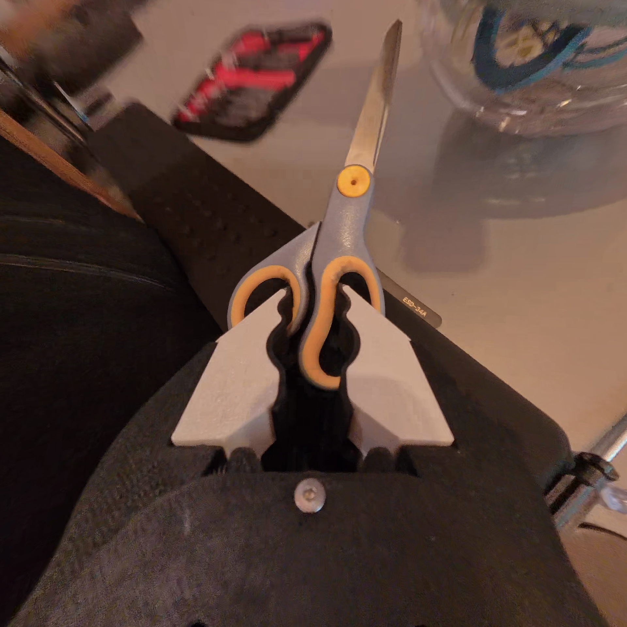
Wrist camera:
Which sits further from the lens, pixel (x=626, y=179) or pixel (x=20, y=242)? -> pixel (x=626, y=179)
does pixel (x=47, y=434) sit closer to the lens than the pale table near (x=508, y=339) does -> yes
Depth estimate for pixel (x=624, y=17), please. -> 0.083 m
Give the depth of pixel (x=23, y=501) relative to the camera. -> 0.084 m
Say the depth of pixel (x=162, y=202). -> 0.265 m
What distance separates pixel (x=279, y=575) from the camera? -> 0.040 m
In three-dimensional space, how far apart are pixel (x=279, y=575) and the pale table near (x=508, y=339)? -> 0.165 m
